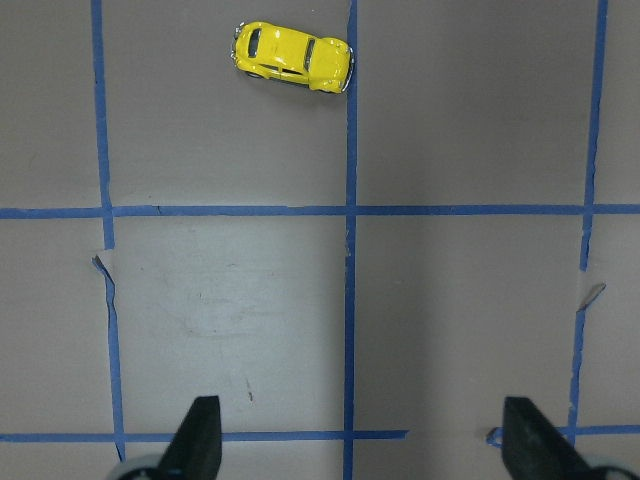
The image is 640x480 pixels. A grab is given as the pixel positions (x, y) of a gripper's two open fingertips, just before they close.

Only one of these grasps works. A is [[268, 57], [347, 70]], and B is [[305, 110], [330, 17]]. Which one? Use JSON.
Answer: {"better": "B", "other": "too_narrow"}

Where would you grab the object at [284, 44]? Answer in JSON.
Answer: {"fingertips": [[286, 93], [299, 24]]}

